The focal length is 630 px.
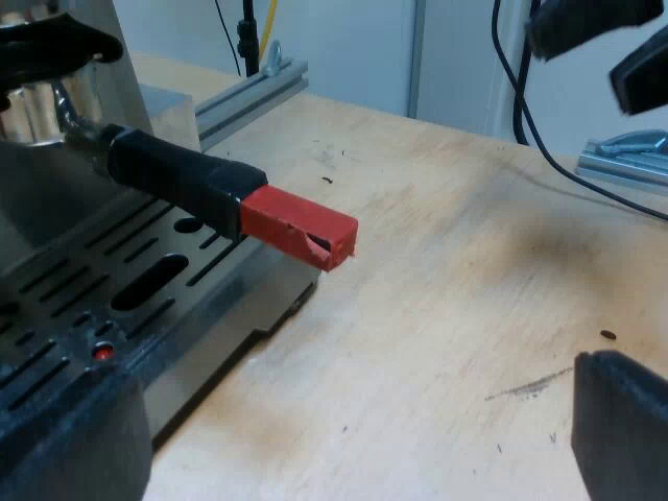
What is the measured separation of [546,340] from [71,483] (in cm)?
36.8

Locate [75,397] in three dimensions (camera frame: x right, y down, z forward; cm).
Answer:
(-4.2, 2.1, 10.1)

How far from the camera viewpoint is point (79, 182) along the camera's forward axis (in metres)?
0.405

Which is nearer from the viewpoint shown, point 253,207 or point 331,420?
point 253,207

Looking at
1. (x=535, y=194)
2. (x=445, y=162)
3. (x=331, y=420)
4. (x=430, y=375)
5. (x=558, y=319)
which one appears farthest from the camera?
(x=445, y=162)

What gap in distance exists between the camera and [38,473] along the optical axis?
0.271 ft

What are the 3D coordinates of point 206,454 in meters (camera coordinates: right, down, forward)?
(-0.073, 0.101, 0.343)

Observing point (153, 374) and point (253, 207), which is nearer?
point (253, 207)

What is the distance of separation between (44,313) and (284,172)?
0.939 feet

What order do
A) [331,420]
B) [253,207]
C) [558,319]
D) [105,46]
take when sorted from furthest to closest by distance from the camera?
[558,319], [331,420], [105,46], [253,207]

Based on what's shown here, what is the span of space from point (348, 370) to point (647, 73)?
0.748 ft

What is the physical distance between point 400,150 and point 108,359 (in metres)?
0.387

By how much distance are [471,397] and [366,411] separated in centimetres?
6.4

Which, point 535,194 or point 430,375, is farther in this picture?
point 535,194

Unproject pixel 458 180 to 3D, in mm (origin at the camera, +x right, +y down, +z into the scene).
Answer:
(107, -79, 582)

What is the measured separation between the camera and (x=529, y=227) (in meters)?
0.522

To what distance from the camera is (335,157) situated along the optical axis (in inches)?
24.11

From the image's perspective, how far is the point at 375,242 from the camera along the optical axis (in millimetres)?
500

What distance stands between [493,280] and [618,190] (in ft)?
0.621

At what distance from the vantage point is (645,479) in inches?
3.74

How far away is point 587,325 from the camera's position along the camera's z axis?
42.9 cm

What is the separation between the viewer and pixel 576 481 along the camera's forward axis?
0.333 meters

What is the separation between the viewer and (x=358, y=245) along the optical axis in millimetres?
497
